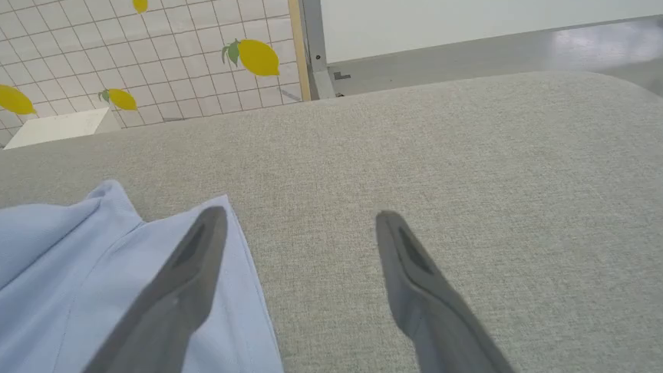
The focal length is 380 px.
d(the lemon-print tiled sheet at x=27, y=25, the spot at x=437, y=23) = 939 mm
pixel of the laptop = Not in frame
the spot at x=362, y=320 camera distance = 195 mm
